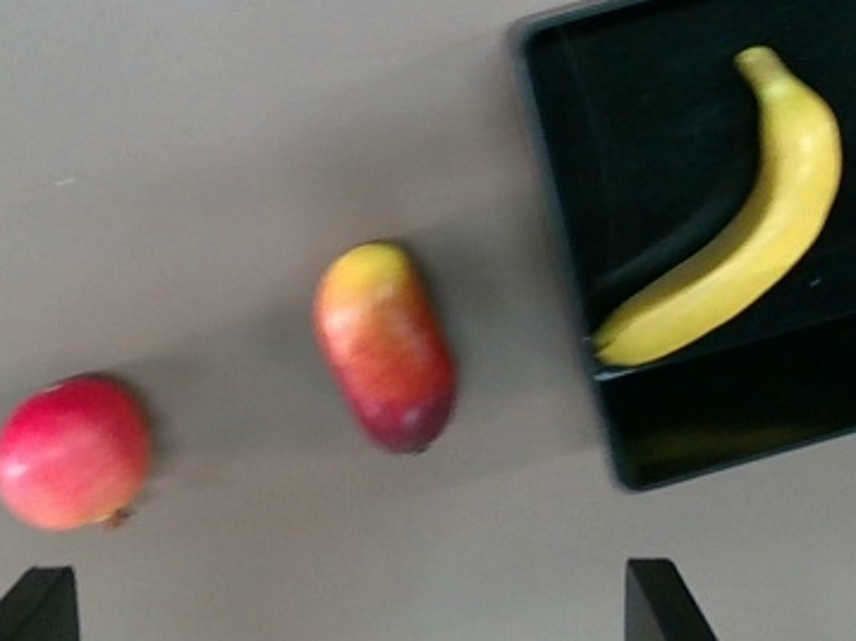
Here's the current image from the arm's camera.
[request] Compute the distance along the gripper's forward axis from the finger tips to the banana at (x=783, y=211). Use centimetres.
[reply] 33
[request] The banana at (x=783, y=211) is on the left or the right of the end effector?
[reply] right
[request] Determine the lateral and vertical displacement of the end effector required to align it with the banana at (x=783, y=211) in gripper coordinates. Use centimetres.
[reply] right: 21, up: 4
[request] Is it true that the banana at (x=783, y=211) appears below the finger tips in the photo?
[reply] no
